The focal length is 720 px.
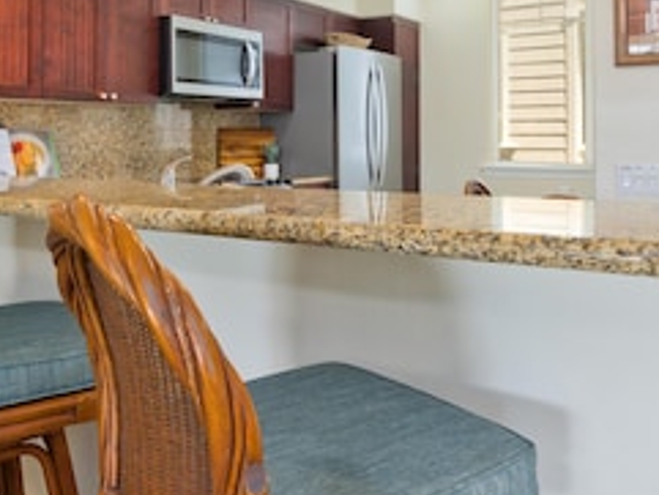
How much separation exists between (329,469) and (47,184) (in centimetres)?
122

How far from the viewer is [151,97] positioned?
3.85 metres

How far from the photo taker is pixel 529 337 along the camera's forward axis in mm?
1152

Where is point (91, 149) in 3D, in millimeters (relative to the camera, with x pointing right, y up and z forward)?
(-1255, 546, 3879)

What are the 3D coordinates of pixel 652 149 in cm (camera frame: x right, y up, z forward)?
(124, 38, 268)

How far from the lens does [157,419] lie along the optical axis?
2.75 feet

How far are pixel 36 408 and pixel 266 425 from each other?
555 millimetres

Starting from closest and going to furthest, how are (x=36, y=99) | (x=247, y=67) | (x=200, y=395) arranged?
(x=200, y=395), (x=36, y=99), (x=247, y=67)

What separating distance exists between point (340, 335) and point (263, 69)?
3.48 meters

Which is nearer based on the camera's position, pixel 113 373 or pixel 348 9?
pixel 113 373

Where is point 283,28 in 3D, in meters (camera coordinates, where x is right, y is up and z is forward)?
(-0.30, 1.49, 4.71)

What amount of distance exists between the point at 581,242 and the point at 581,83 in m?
4.96

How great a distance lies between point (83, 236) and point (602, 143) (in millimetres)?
2484

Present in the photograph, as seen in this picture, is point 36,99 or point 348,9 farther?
point 348,9

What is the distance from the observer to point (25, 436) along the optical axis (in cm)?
132

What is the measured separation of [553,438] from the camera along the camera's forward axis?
1.15 metres

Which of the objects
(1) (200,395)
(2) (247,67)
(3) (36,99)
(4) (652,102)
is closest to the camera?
(1) (200,395)

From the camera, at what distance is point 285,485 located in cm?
82

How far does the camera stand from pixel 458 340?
1221 mm

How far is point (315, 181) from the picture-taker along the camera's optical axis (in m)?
4.80

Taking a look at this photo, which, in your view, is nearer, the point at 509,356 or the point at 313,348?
the point at 509,356

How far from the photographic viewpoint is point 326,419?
969 millimetres

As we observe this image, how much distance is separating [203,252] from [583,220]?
33.2 inches
